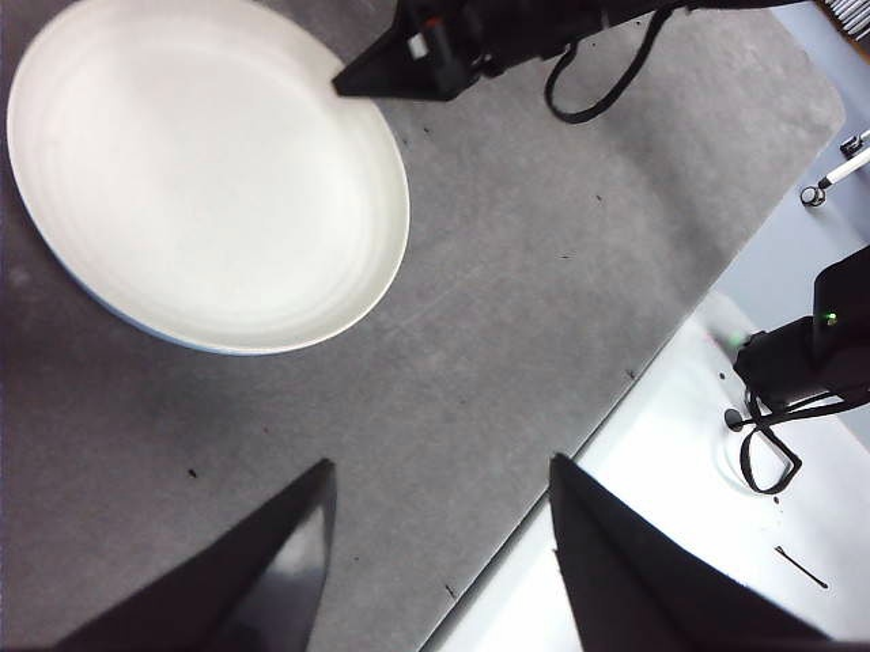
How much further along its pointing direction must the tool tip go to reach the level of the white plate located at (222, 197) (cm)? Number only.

24.9

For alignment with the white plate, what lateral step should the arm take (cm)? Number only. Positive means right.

-12.7

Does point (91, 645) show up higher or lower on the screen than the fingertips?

lower

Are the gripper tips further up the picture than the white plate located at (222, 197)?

no

